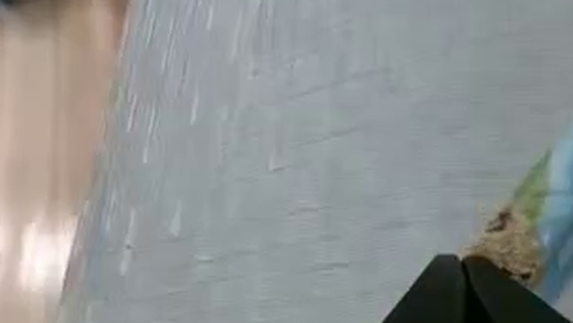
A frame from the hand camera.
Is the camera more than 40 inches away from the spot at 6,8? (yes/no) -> No.
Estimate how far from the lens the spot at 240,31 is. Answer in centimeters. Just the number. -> 33.4
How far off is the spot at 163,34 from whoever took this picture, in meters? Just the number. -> 0.380
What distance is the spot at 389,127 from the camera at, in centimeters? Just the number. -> 24.3
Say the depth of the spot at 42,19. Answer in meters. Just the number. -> 0.489
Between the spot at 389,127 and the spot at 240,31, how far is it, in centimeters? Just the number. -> 12.4
